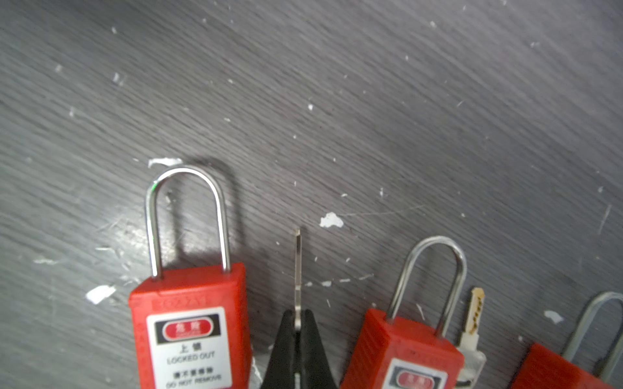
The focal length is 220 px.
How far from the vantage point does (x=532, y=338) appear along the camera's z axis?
12.0cm

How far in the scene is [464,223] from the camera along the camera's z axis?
11.0 centimetres

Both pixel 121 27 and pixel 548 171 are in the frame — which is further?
pixel 548 171

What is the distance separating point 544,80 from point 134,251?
210mm

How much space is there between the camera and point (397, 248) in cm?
10.8

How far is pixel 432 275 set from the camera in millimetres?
111

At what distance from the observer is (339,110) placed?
0.100 metres

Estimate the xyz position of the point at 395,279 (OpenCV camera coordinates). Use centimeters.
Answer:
(4.9, 3.9, 10.9)

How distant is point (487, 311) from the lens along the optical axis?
0.116 meters

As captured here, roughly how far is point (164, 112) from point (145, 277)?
0.067 meters

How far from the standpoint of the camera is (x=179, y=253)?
0.316ft

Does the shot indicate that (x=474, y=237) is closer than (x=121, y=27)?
No

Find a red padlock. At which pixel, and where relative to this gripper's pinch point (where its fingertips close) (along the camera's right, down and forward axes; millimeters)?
(188, 330), offset (-38, -6, -16)

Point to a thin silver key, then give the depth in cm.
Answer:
[298, 269], 9.6 cm

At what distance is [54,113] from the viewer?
0.088 meters

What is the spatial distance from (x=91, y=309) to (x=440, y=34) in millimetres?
195

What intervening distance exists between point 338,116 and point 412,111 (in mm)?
36

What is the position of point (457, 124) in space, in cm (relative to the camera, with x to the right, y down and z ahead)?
(7.8, -3.3, 10.6)
